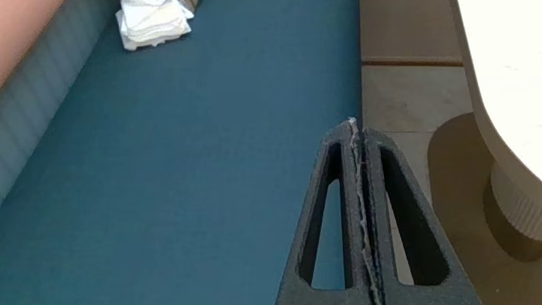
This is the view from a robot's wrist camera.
> I want to know how far the surface at (228, 269) is from the camera. Answer in inches. Return JSON.
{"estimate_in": 26.1}
> distance the surface at (167, 54) and the surface at (97, 211)
Answer in inches. Return JSON.
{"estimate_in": 15.6}
> Distance of the surface at (167, 54) from the lens? Answer in inches. Return JSON.
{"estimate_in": 40.4}
> Which object, the surface at (105, 134) or the surface at (267, 196), has more distance to the camera? Return JSON.
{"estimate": "surface at (105, 134)"}
> please estimate depth for the surface at (406, 0)
Answer in inches. Return JSON.
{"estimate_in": 61.4}
